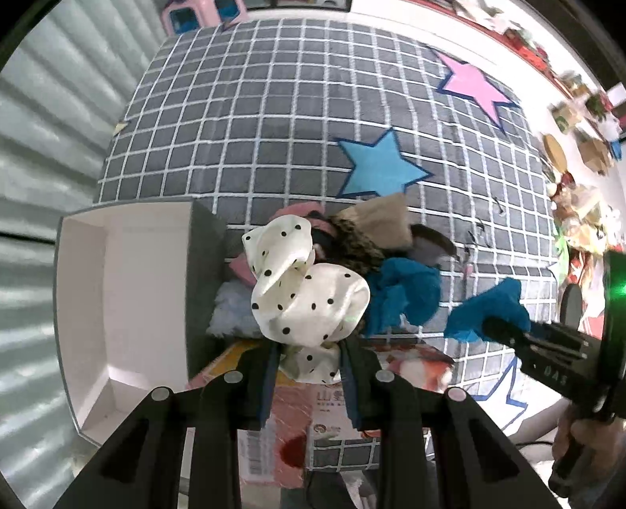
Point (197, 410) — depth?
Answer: Approx. 5.9 centimetres
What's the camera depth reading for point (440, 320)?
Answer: Approx. 26.8 centimetres
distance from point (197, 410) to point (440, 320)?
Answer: Approx. 28.9 centimetres
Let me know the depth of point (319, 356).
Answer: Approx. 9.4 centimetres
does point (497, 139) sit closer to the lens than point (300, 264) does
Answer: No
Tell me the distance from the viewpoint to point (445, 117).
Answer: Approx. 29.9 centimetres
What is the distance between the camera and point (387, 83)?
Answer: Approx. 30.9 centimetres
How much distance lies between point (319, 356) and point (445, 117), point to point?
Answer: Approx. 38.8 centimetres
